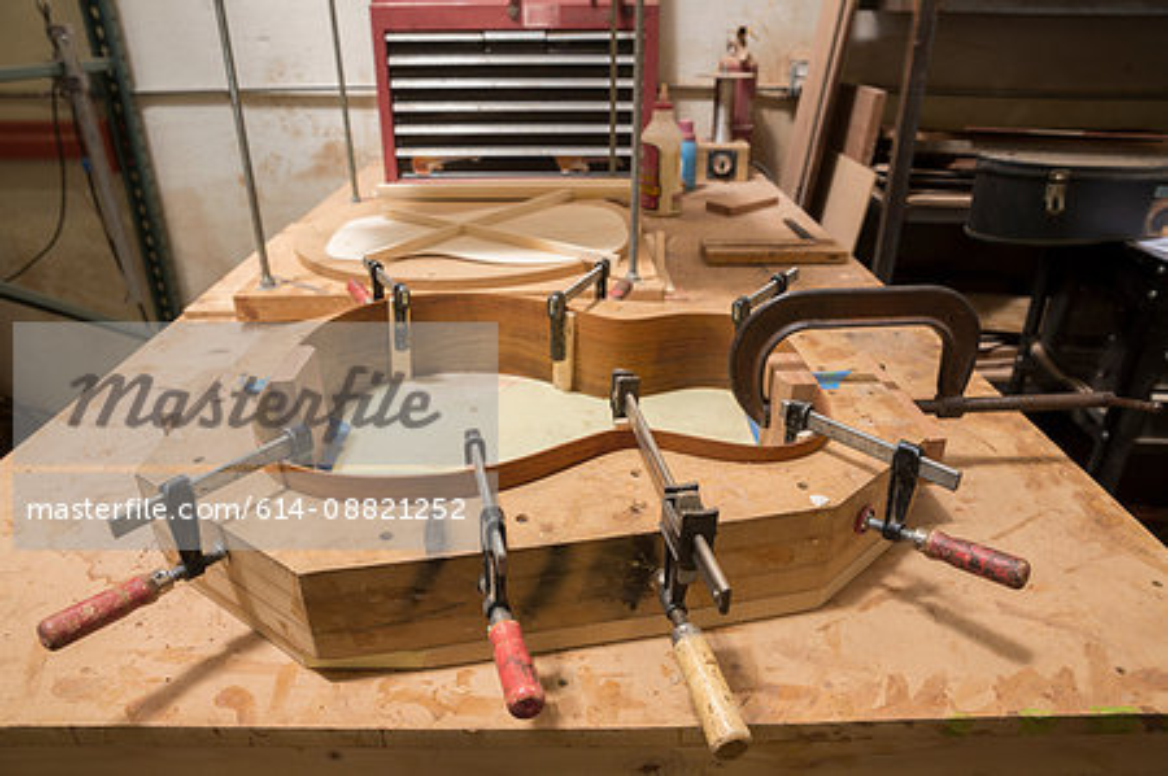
[request] How wide must the gripper open to fit around the wooden clamp handle @ (709, 694)? Measure in cm.
[reply] Somewhere near 2.4 centimetres.
[request] length the plastic bottle @ (660, 159) please
Measure in cm.
[reply] Best guess, 23.9 centimetres.
[request] Distance of the curved wooden form @ (569, 512) from the lens? Measure in cm.
[reply] The curved wooden form @ (569, 512) sits about 73.8 centimetres away.
[request] Edge to edge, how wide is the plastic bottle @ (660, 159)? Measure in cm.
[reply] Approximately 6.7 centimetres.
